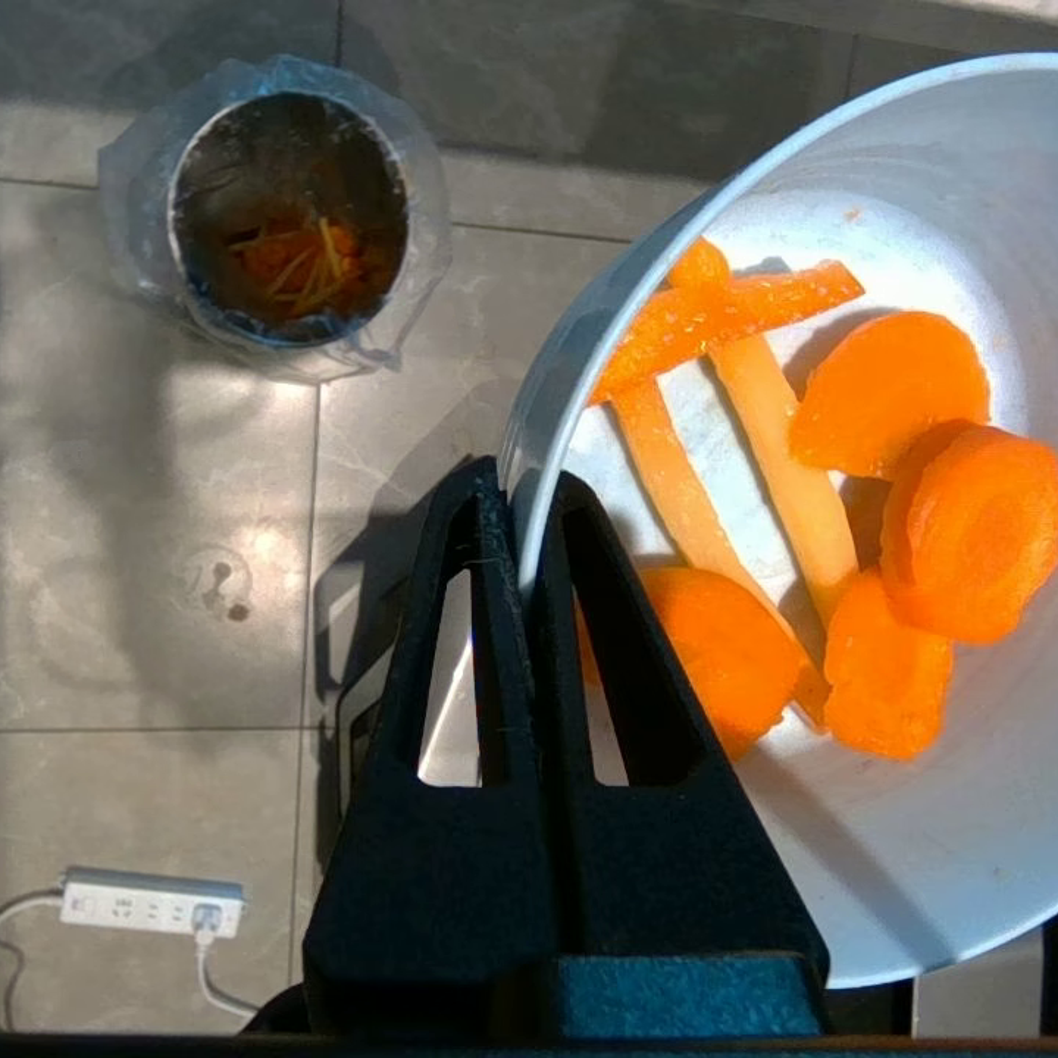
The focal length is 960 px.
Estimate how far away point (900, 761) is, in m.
0.157
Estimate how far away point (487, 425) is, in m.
1.101
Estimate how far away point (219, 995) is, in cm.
120.8
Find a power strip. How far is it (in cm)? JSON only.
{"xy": [112, 898], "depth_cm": 111.8}
